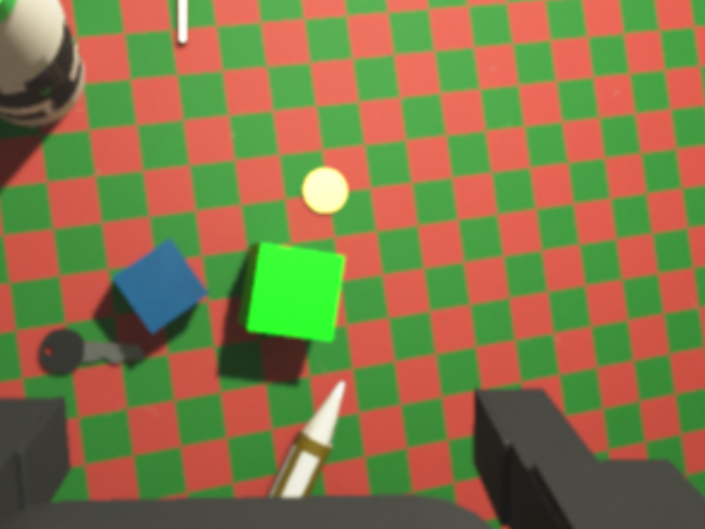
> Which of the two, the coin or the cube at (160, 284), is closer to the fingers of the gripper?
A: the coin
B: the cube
B
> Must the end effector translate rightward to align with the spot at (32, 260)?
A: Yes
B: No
B
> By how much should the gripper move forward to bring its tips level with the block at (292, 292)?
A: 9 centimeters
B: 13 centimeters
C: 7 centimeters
B
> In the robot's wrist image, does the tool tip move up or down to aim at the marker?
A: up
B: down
B
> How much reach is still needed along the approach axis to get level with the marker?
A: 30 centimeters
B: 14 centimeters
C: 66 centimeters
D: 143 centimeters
B
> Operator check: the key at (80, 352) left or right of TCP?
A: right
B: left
B
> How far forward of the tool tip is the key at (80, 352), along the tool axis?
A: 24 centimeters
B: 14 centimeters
B
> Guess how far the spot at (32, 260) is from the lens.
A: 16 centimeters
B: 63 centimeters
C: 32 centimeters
C
